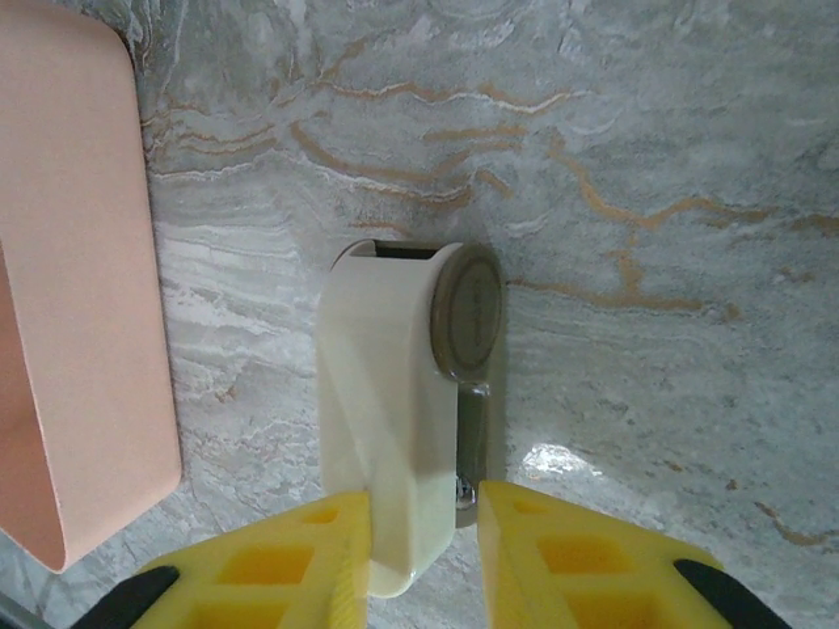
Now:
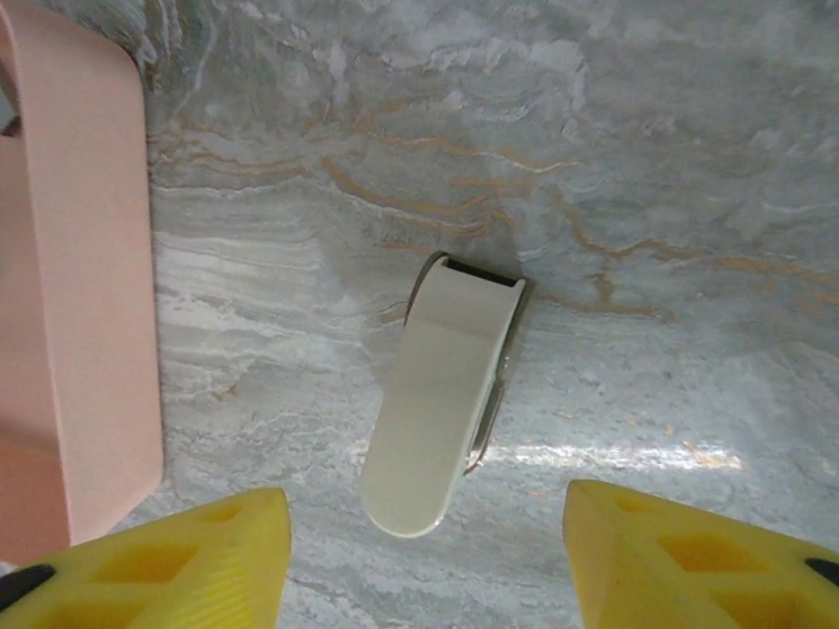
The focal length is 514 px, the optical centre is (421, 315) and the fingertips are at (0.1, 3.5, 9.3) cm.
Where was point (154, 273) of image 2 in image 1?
[158, 266]
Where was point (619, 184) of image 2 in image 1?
[644, 115]
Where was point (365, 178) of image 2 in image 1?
[333, 144]
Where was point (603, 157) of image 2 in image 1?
[619, 79]
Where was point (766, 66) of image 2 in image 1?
out of view
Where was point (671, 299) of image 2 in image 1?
[732, 286]
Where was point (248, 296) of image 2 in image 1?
[236, 289]
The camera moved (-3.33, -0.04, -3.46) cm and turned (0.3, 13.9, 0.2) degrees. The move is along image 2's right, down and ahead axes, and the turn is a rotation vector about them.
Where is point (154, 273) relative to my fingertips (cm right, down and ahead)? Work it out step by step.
Same point in image 1: (158, 266)
Lens distortion: small
Corrected for the turn = (158, 266) rotated by (-0.3, -13.9, -0.2) degrees = (-26, 262)
Shift in x = -26 − 154 = -180 px
Pixels from centre = -26 − 421 = -447 px
Depth = (focal length × move right − pixels from centre × move ahead) / shift = (514 × (-3.33) − (-447) × (-3.46)) / (-180) = (-1711.62 − 1546.62) / (-180) = -3258.24 / (-180) = 18.1 cm
Right of the camera = (x − centre x) × depth / focal length = (154 − 421) × 18.1 / 514 = -9.4 cm
Down from the camera = (y − centre y) × depth / focal length = (273 − 315) × 18.1 / 514 = -1.5 cm
From the fingertips = (right, down, depth) − fingertips = (-9.4, -1.5, 18.1) − (0.1, 3.5, 9.3) = (-9.5, -5.0, 8.8) cm
Would closing now pinch that exact spot? no
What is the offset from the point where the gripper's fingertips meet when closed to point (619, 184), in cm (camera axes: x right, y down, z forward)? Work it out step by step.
Same point in image 1: (644, 115)
Lens distortion: small
Corrected for the turn = (644, 115) rotated by (-0.3, -13.9, -0.2) degrees = (507, 131)
Shift in x = 507 − 619 = -112 px
Pixels from centre = 507 − 421 = 86 px
Depth = (focal length × move right − pixels from centre × move ahead) / shift = (514 × (-3.33) − 86 × (-3.46)) / (-112) = (-1711.62 − (-297.56)) / (-112) = -1414.06 / (-112) = 12.6 cm
Right of the camera = (x − centre x) × depth / focal length = (619 − 421) × 12.6 / 514 = 4.9 cm
Down from the camera = (y − centre y) × depth / focal length = (184 − 315) × 12.6 / 514 = -3.2 cm
From the fingertips = (right, down, depth) − fingertips = (4.9, -3.2, 12.6) − (0.1, 3.5, 9.3) = (4.8, -6.7, 3.3) cm
Would closing now pinch that exact spot? no
